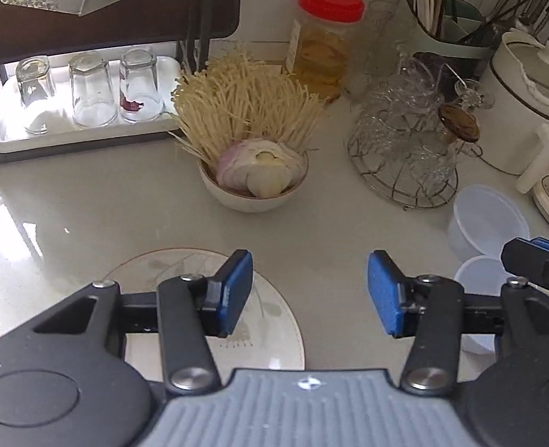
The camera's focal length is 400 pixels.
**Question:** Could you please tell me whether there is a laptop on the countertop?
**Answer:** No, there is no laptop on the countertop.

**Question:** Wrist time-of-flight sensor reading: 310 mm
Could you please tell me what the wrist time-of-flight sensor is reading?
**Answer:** The wrist time-of-flight sensor is reading 310 mm.

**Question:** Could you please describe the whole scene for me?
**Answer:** A black gripper with blue fingertips is above a light-coloured countertop, with a pale round plate partly beneath it. Further back is a small bowl holding a bunch of thin, pale strands and a rounded, whitish bulb-like item. Around it are upturned clear glasses on a white tray, a jar with a red lid, a wire rack of glassware and some white cups.

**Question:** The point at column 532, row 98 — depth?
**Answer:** Around 46 centimetres.

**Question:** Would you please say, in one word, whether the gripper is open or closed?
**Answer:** Open

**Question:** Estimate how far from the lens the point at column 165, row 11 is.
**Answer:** Around 41 centimetres.

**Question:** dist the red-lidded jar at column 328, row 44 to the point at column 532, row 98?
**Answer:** Around 30 centimetres.

